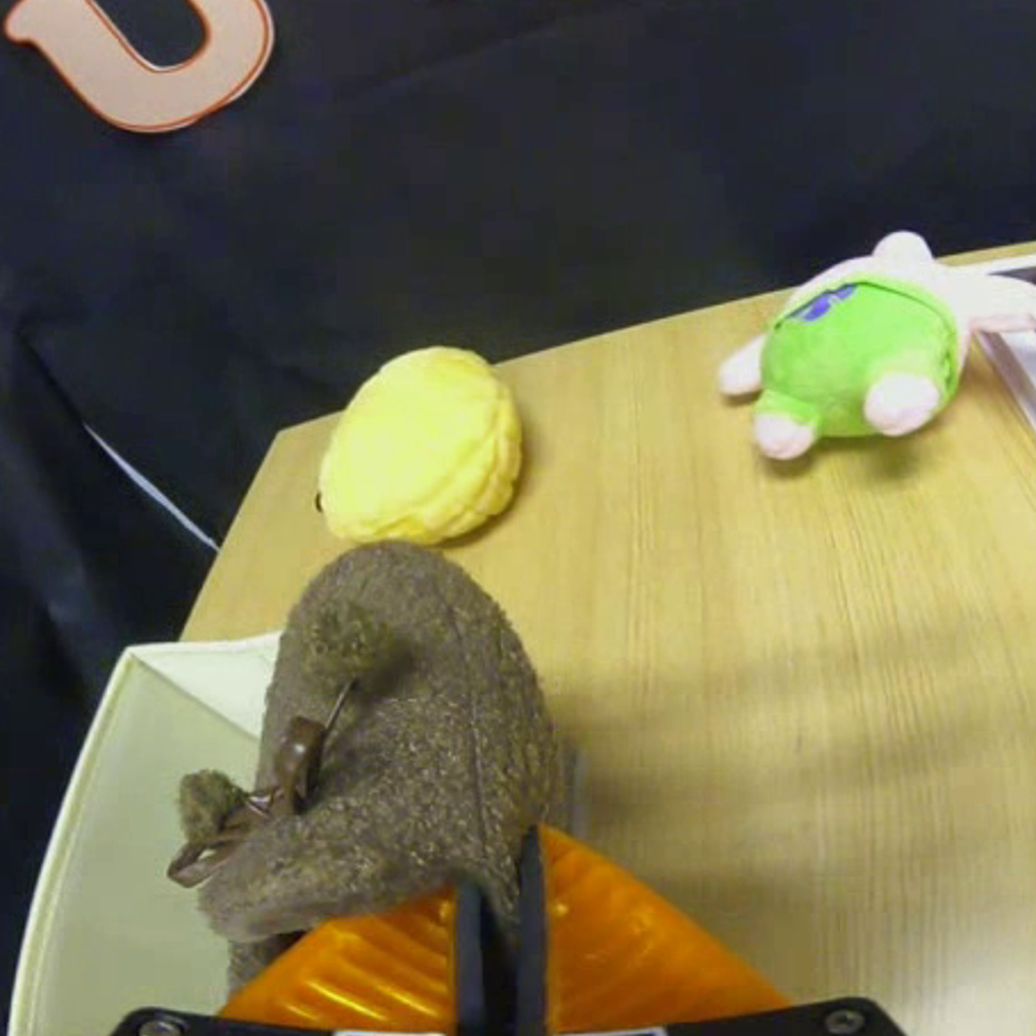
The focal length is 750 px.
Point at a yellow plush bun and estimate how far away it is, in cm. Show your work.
Position in the image: (426, 440)
Edge pixels: (326, 446), (520, 446)
Size in pixels = 520 - 326 = 194 px
Real size ≈ 13.9 cm
Depth = focal length · real size / size in pixels = 750 · 13.9 / 194 = 53.7 cm
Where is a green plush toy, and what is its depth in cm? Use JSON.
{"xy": [852, 365], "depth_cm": 37.5}
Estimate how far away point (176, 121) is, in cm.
62.4
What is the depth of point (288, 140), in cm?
63.6
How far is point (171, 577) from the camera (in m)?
1.047
